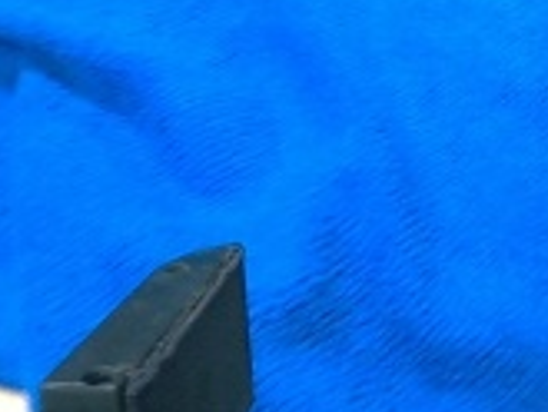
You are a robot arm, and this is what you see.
<question>How far back from the lens is the spot at (350, 267)? [metres] Reply in plain English.</question>
<answer>I'd estimate 0.153 meters.</answer>
<question>what is the distance from camera to the spot at (151, 51) minus the distance to the spot at (174, 277)
[metres] Reply in plain English.</question>
<answer>Close to 0.114 meters.</answer>
<question>Please tell me the depth of the spot at (244, 144) as seen from the camera. [metres] Reply in plain English.</question>
<answer>Estimated at 0.180 meters.</answer>
